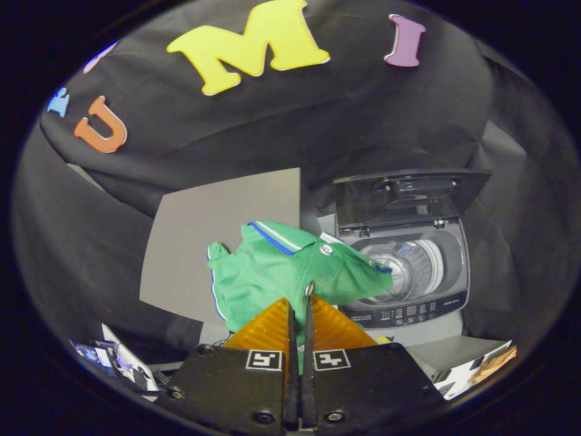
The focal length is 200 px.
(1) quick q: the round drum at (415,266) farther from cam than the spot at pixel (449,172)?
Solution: Yes.
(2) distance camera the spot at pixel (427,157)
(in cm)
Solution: About 63.0 cm from the camera.
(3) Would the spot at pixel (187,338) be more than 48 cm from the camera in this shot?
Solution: Yes.
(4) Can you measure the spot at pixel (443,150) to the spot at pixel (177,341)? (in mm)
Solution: Best guess: 2235 mm.
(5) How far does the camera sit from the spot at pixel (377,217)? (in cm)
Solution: The spot at pixel (377,217) sits about 42.8 cm away.
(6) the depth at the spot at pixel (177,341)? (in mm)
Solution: The spot at pixel (177,341) sits about 1066 mm away.
